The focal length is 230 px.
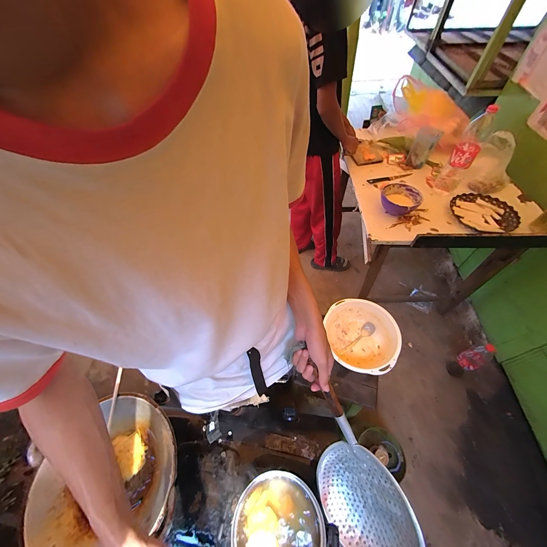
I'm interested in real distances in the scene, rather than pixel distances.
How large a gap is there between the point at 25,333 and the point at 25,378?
89 millimetres

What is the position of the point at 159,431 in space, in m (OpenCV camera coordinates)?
(-0.281, 0.390, 0.577)

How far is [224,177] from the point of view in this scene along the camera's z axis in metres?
0.218

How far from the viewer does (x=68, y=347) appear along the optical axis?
0.220 m

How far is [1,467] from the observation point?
115.5 cm

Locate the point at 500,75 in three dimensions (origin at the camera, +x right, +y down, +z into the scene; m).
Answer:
(1.336, -1.165, 1.374)

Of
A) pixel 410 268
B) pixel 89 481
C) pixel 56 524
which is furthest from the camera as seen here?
pixel 410 268

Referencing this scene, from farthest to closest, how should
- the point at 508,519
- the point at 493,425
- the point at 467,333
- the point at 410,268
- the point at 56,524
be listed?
the point at 410,268
the point at 467,333
the point at 493,425
the point at 508,519
the point at 56,524

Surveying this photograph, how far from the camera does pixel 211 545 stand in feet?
1.717

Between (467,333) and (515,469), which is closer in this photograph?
(515,469)

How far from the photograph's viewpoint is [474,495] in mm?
1016

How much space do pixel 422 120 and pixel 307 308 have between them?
121.2 cm

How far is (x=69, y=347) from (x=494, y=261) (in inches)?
56.88

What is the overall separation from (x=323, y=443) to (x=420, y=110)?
5.314ft

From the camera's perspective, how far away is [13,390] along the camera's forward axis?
228 mm

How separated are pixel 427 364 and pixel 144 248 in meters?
1.581

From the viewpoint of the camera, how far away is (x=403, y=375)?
4.262 feet

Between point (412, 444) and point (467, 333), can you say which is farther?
point (467, 333)

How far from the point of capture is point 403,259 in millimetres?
1767

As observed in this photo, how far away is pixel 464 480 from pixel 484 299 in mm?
882

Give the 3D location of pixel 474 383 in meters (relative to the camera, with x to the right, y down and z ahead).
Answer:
(1.076, 0.588, 1.249)

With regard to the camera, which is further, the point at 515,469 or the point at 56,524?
the point at 515,469

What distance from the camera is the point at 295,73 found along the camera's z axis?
0.213m
